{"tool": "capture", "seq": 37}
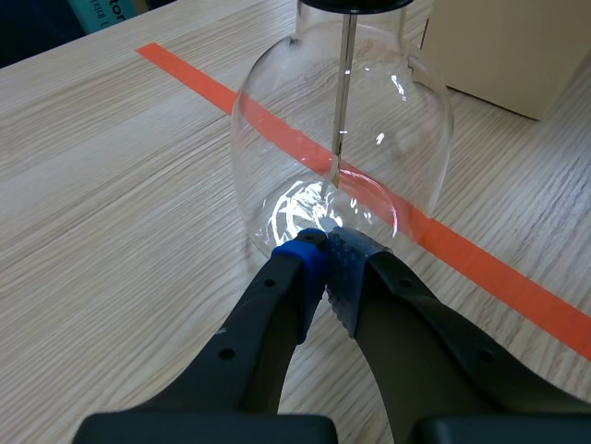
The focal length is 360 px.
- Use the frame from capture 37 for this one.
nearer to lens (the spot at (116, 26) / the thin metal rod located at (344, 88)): The thin metal rod located at (344, 88).
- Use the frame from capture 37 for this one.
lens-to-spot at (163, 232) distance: 19.9 centimetres.
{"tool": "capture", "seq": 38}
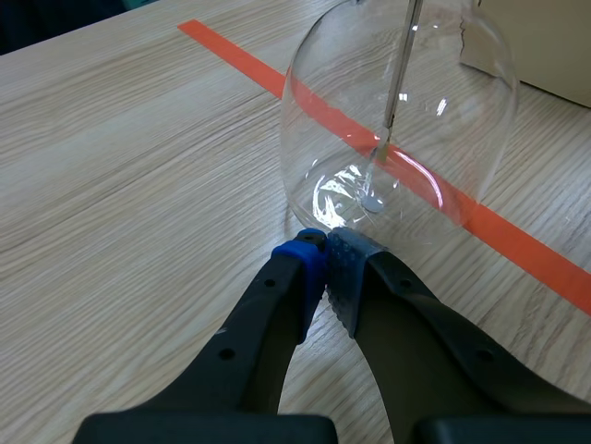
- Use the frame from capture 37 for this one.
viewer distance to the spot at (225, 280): 18.0 centimetres.
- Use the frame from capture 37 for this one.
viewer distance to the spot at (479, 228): 19.2 centimetres.
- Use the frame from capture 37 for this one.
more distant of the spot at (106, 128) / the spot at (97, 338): The spot at (106, 128).
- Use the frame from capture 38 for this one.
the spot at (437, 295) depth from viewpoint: 16.1 centimetres.
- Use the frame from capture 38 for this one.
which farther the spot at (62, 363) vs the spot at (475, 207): The spot at (475, 207).
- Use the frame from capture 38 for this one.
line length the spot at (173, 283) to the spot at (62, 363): 5.4 centimetres.
